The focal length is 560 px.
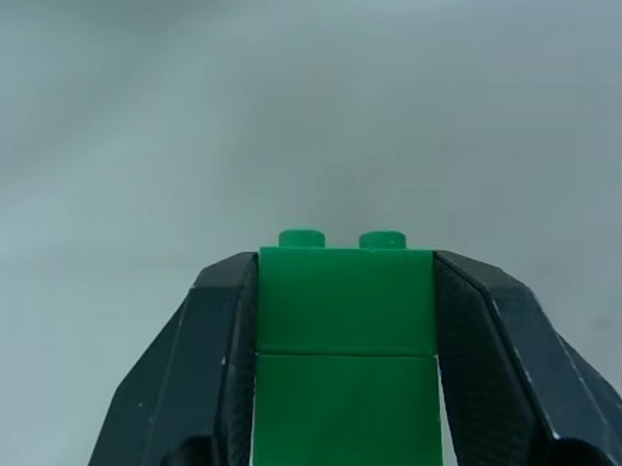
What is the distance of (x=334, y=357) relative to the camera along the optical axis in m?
0.09

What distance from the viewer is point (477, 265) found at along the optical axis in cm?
8.6

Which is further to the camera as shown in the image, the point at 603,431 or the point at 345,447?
the point at 345,447

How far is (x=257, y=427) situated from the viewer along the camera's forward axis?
0.282 feet

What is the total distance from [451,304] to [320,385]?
0.080 ft

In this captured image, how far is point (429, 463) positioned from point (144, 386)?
0.160 ft

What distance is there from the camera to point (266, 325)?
0.09m

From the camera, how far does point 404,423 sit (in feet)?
0.29

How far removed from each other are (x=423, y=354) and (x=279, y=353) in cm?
2.3

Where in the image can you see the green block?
(348, 364)

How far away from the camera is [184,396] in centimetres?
6.1

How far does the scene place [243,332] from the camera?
0.07 meters

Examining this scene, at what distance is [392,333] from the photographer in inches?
3.55

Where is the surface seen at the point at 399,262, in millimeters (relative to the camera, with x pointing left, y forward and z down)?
(-15, 92, 5)

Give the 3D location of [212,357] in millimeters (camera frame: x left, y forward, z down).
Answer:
(12, 65, 15)

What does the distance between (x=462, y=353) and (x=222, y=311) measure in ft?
0.11

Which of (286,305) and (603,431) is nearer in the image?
(603,431)
